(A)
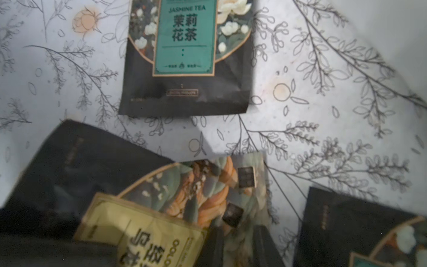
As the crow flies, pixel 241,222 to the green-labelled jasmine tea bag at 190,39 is 3.7 inches.
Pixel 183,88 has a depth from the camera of 4.6 inches.
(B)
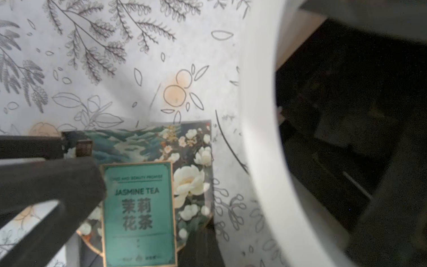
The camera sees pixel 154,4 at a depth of 4.1 inches.
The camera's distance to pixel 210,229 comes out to 3.6 inches.
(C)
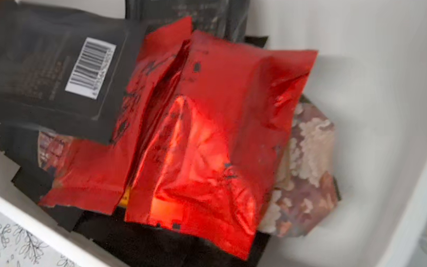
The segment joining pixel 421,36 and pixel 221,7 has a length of 3.3 inches.
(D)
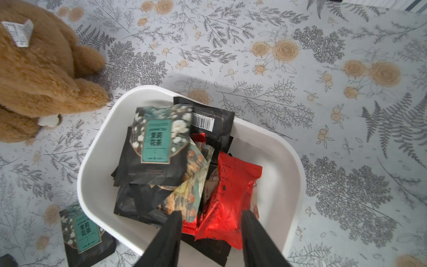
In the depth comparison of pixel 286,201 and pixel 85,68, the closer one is pixel 286,201.
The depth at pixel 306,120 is 8.8 inches.
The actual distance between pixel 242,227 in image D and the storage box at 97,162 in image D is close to 7.7 inches.
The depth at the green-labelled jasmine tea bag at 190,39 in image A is 4.5 inches.
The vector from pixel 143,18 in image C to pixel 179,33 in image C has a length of 1.5 inches.
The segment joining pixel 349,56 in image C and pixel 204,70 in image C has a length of 3.6 inches.
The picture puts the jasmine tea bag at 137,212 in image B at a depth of 3.7 inches.
